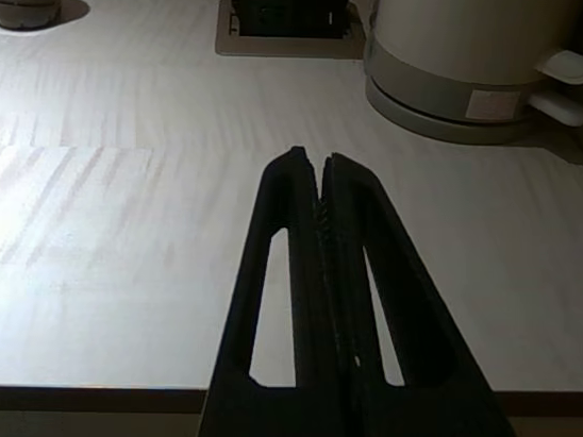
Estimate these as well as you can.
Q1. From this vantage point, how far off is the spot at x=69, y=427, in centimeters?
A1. 33.7cm

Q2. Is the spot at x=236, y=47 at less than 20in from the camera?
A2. no

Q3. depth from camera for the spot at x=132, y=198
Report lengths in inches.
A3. 17.0in

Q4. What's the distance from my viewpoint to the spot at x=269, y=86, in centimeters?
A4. 55.2cm

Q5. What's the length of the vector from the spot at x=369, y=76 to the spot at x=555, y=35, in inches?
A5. 5.5in

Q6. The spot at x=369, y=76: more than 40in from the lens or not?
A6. no

